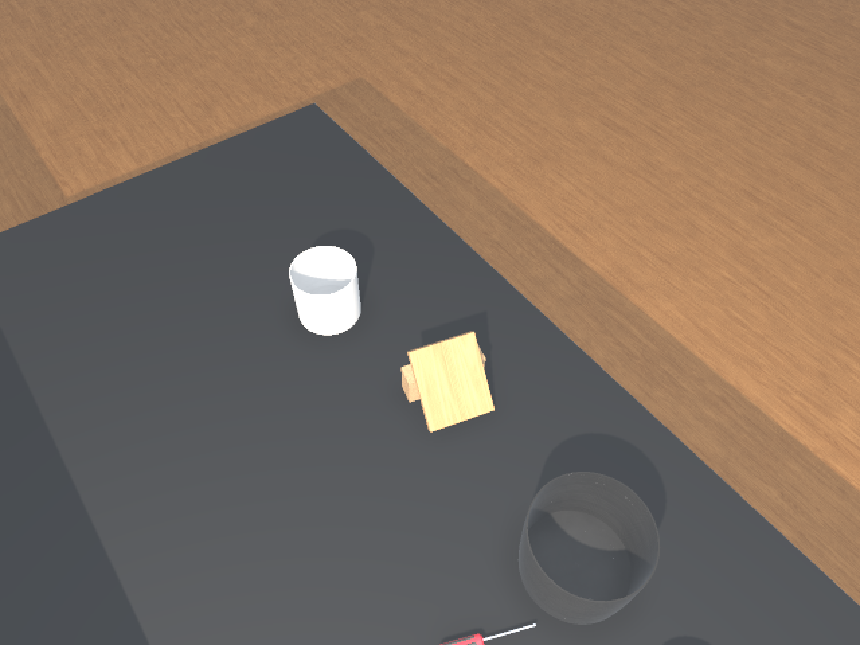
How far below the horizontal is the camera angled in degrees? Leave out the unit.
53
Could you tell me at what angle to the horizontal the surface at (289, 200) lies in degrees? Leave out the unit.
0
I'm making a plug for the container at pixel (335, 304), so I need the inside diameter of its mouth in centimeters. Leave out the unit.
11.0
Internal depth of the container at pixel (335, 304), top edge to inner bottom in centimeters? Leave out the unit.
10.3
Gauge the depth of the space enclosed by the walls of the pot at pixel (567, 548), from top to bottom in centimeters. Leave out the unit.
12.1
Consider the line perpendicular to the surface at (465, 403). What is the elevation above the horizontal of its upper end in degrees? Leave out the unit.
46
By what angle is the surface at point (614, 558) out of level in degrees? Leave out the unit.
0
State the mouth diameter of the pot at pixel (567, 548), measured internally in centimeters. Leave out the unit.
16.5
